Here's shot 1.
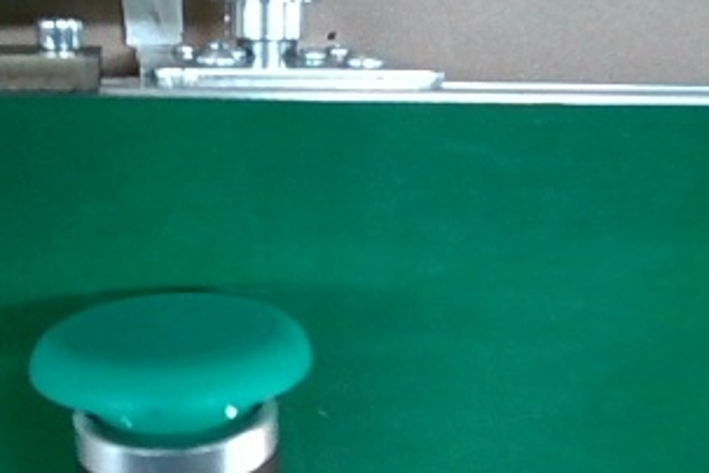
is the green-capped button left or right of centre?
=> left
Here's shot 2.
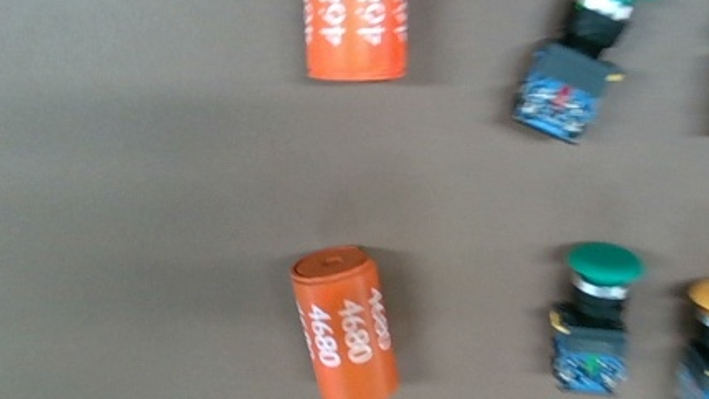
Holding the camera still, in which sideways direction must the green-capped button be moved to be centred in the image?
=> left
